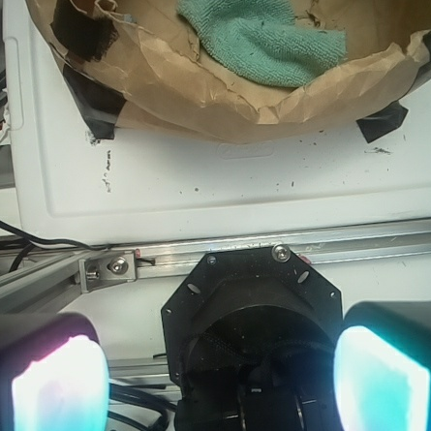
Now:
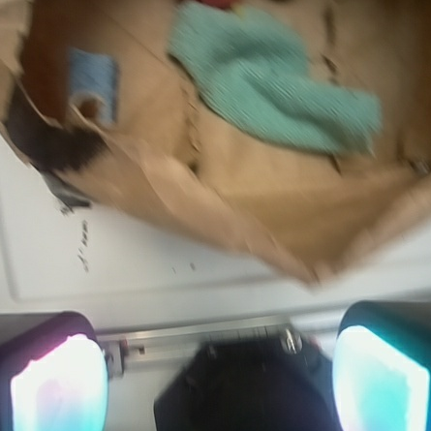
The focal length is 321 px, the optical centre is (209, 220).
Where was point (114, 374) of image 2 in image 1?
[129, 281]
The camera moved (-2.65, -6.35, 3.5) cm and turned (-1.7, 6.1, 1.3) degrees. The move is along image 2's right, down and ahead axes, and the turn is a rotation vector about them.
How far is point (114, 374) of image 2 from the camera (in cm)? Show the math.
Match in image 1: (129, 281)
Lens distortion: small
Without the rotation = (129, 281) rotated by (1.7, -6.1, -1.3) degrees = (93, 275)
Parallax in y = 275 − 374 = -99 px
Pixels from centre = 275 − 220 = 55 px
Depth = (focal length × move down − pixels from centre × move ahead) ÷ parallax = (321 × (-6.35) − 55 × 3.5) ÷ (-99) = (-2038.35 − 192.5) ÷ (-99) = -2230.85 ÷ (-99) = 22.5 cm
